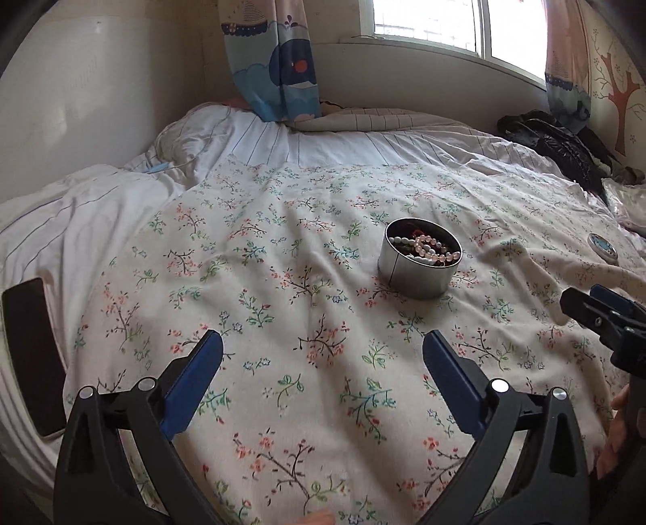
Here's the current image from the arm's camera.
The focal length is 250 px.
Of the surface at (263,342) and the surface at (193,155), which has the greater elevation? It's the surface at (193,155).
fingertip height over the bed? The drop is 96 mm.
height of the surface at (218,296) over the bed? Its height is 23 mm.
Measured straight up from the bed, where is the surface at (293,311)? Its height is 0 mm.
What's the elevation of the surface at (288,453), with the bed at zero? It's 20 mm up.
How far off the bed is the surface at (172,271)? Its height is 29 mm.
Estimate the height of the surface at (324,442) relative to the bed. It's 17 mm up.
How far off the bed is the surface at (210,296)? It's 27 mm up.
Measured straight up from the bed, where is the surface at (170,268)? Its height is 30 mm.
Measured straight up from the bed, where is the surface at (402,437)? It's 35 mm up.
